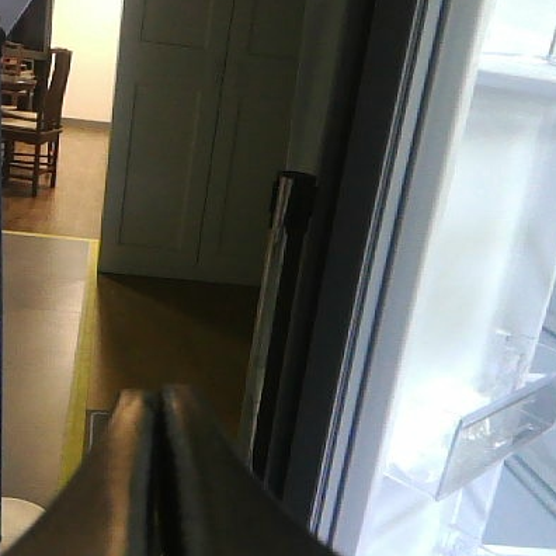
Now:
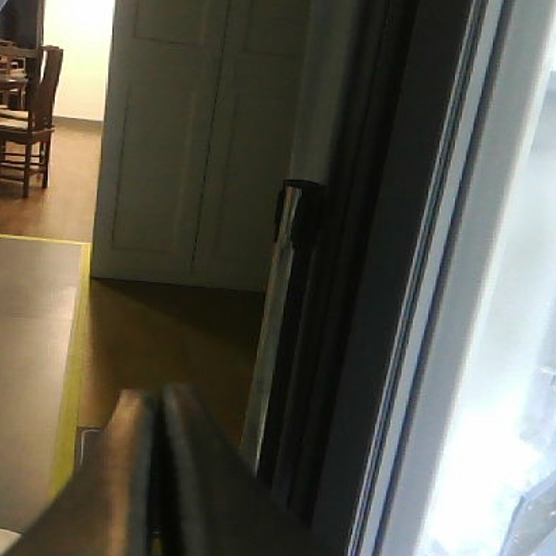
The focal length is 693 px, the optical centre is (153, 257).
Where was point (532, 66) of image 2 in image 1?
[463, 67]
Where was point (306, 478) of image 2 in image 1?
[287, 415]
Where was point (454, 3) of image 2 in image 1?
[401, 16]
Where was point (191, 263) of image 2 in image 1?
[196, 259]
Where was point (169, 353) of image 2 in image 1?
[173, 343]
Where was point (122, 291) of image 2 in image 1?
[129, 285]
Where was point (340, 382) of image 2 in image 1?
[313, 331]
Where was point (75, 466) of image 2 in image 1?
[85, 446]
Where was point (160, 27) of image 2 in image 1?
[166, 30]
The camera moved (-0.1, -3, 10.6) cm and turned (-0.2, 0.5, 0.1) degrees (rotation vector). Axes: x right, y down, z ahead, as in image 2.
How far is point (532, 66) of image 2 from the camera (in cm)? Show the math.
In image 1: (463, 67)
Lens distortion: small
Corrected for the turn = (463, 67) rotated by (0.2, -0.5, -0.1) degrees = (456, 65)
Shift in x = 456 - 532 = -76 px
Pixels from centre = 456 - 153 = 303 px
Depth = (focal length * move right - pixels from centre * move ahead) / shift = (693 * (-0.1) - 303 * 10.6) / (-76) = (-69.3 - 3211.8) / (-76) = -3281.1 / (-76) = 43.2 cm
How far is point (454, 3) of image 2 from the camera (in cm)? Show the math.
In image 1: (401, 16)
Lens distortion: small
Corrected for the turn = (401, 16) rotated by (0.2, -0.5, -0.1) degrees = (394, 14)
Shift in x = 394 - 454 = -60 px
Pixels from centre = 394 - 153 = 241 px
Depth = (focal length * move right - pixels from centre * move ahead) / shift = (693 * (-0.1) - 241 * 10.6) / (-60) = (-69.3 - 2554.6) / (-60) = -2623.9 / (-60) = 43.7 cm
